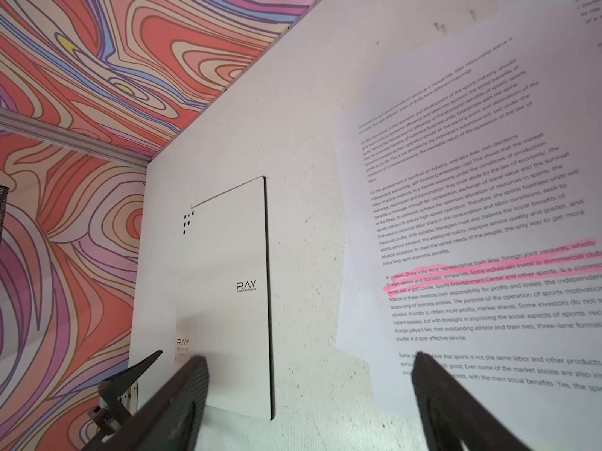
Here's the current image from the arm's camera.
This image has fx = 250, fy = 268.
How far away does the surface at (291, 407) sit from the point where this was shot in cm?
29.6

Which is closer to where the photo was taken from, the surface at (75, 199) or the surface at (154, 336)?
surface at (154, 336)

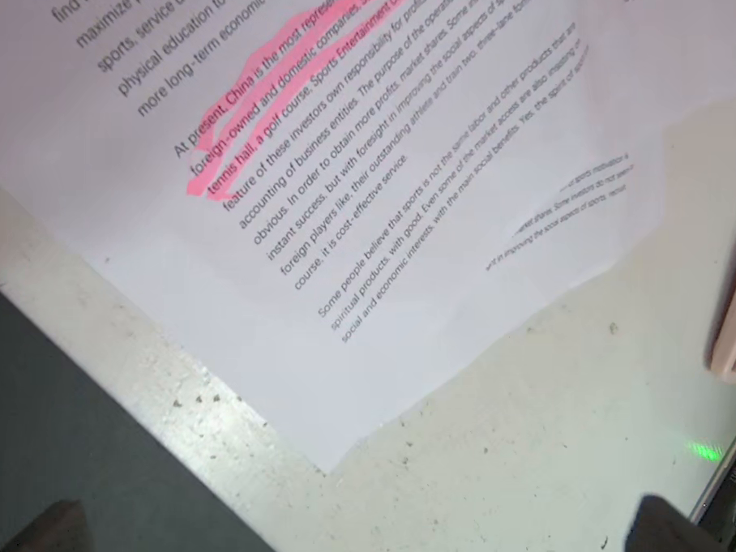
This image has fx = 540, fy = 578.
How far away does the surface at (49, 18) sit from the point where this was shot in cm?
11.5

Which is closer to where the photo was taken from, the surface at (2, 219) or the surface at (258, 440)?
surface at (2, 219)

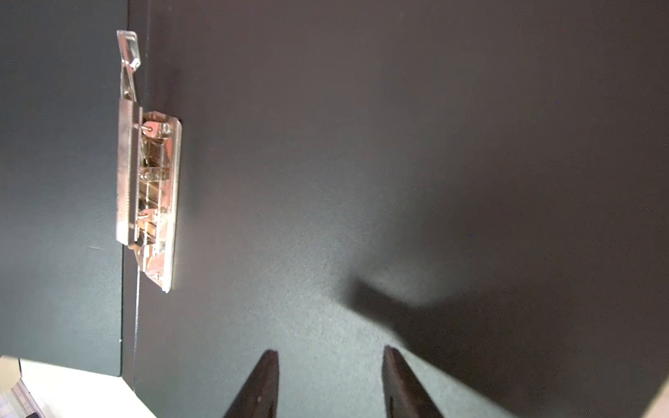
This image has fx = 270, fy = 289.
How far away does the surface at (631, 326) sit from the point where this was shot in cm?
7.5

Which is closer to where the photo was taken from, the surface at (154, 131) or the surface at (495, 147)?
surface at (495, 147)

